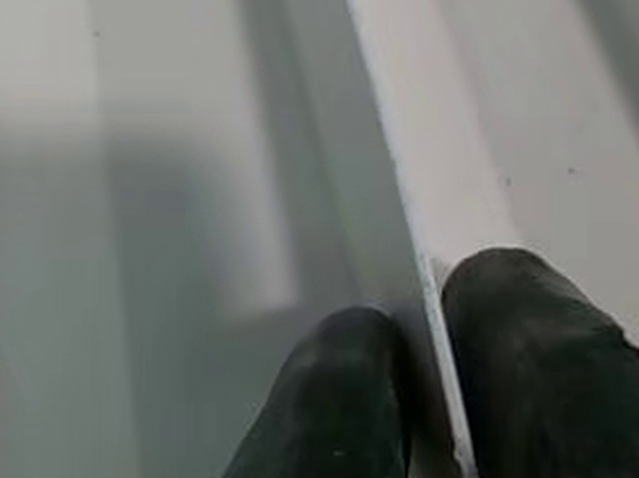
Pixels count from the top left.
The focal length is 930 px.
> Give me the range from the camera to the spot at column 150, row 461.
11.0cm
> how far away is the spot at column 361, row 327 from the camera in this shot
8.4cm
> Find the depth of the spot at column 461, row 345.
8.3cm
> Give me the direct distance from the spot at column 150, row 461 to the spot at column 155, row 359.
1.3cm
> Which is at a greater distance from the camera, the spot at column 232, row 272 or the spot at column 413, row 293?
the spot at column 232, row 272
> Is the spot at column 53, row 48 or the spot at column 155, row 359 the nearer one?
the spot at column 155, row 359
